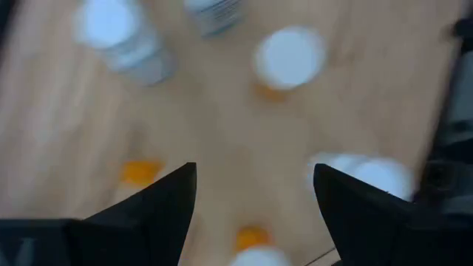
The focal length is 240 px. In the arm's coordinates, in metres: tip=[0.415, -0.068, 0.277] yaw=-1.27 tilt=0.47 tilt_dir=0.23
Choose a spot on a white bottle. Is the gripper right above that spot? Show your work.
White bottle: at (216, 14)
Going straight down, the gripper lands at: (244, 170)
Offset right in the picture ≈ -0.027 m
Offset up in the picture ≈ 0.140 m
Picture right, in the arm's axes = (cos(yaw), sin(yaw)) = (cos(-1.27), sin(-1.27)) = (0.296, -0.955)
Picture up, in the arm's axes = (-sin(yaw), cos(yaw)) = (0.955, 0.296)
Move = offset right × picture right + offset up × picture up = -0.027 × (0.296, -0.955) + 0.140 × (0.955, 0.296) = (0.126, 0.067) m
Goal = tip + move = (0.415, -0.068) + (0.126, 0.067) = (0.541, -0.001) m
Distance to move = √(0.126² + 0.067²) = 0.143 m
Lined up (within 0.02 m)? 0.143 ≥ 0.02, so no
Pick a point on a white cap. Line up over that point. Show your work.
White cap: at (290, 59)
Going straight down, the gripper lands at: (244, 170)
Offset right in the picture ≈ 0.031 m
Offset up in the picture ≈ 0.084 m
Picture right, in the arm's axes = (cos(yaw), sin(yaw)) = (cos(-1.27), sin(-1.27)) = (0.296, -0.955)
Picture up, in the arm's axes = (-sin(yaw), cos(yaw)) = (0.955, 0.296)
Move = offset right × picture right + offset up × picture up = 0.031 × (0.296, -0.955) + 0.084 × (0.955, 0.296) = (0.089, -0.005) m
Goal = tip + move = (0.415, -0.068) + (0.089, -0.005) = (0.504, -0.073) m
Distance to move = √(0.089² + (-0.005)²) = 0.089 m
Lined up to begin with (within 0.02 m)? 0.089 ≥ 0.02, so no
